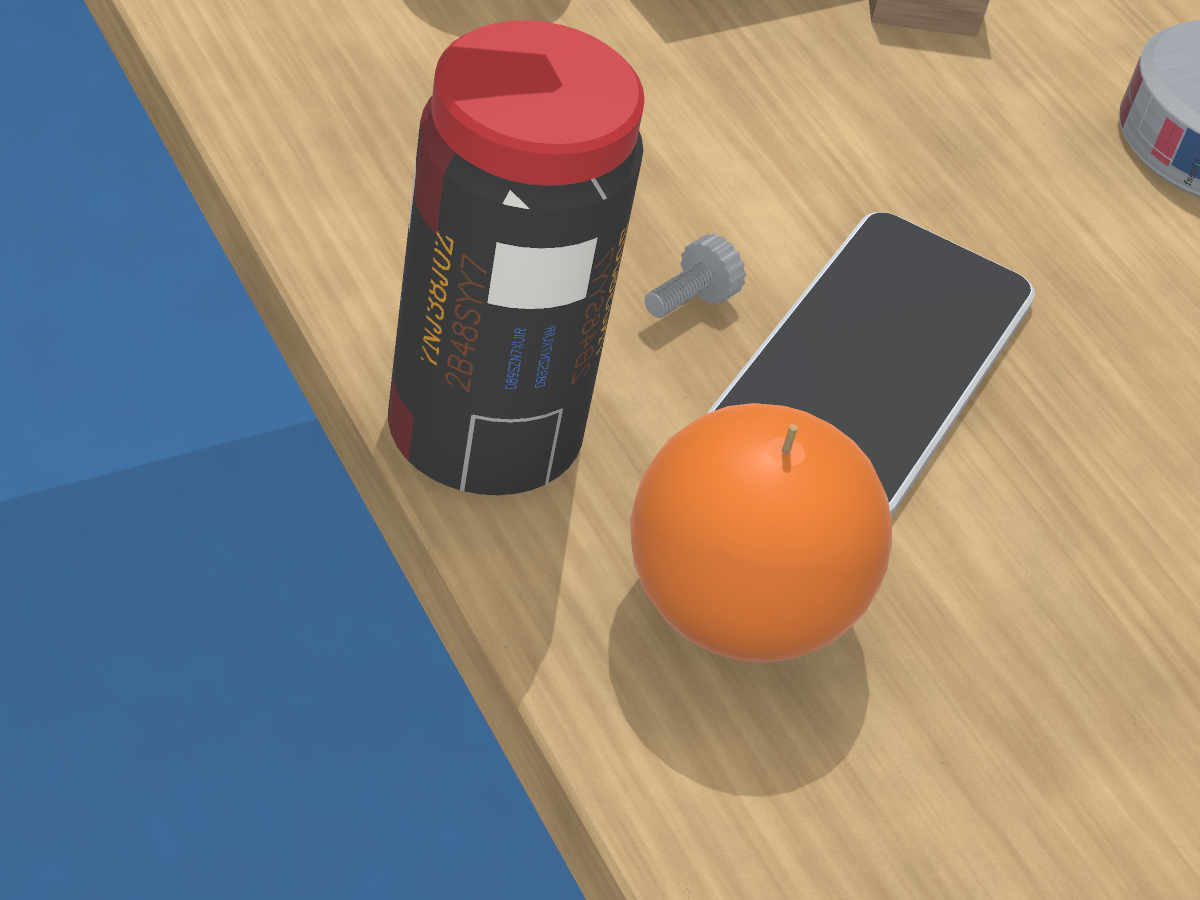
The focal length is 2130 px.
Q1. nearer the camera? the phone at 888,343 or the jar at 512,253
Tell me briefly.
A1. It looks like the jar is nearer.

Q2. How far apart are the bolt at 700,276 and the jar at 512,253 in real space, point to point? No need to be exact. Tell me briefly.
A2. About 16 cm.

Q3. The bolt at 700,276 is it farther from camera than point 538,240?
A3. yes

